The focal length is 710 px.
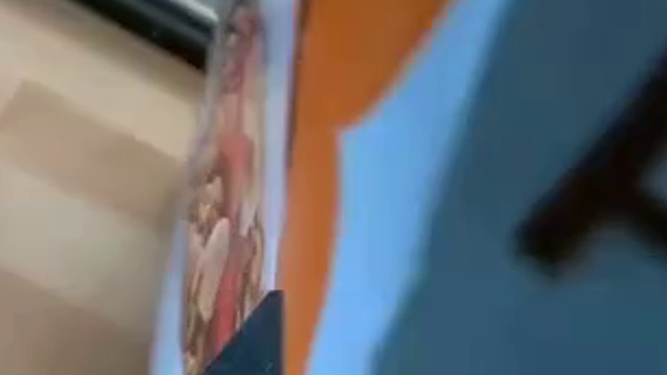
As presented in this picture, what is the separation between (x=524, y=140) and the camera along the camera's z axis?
0.174ft

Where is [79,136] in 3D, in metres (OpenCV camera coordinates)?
(-0.119, -0.024, 0.321)

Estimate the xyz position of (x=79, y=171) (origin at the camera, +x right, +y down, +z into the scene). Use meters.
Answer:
(-0.116, -0.007, 0.313)

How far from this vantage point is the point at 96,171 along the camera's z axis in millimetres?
317

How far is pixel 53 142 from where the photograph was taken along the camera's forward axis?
0.31 m

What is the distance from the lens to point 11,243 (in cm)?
28.4

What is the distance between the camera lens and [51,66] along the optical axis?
330 mm

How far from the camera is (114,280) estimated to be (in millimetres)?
297

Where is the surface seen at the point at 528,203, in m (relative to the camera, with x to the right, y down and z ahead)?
(0.014, 0.001, 0.054)

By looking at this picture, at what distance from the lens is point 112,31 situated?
35.5 centimetres

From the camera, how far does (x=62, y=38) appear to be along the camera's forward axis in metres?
0.34

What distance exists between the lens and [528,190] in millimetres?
54
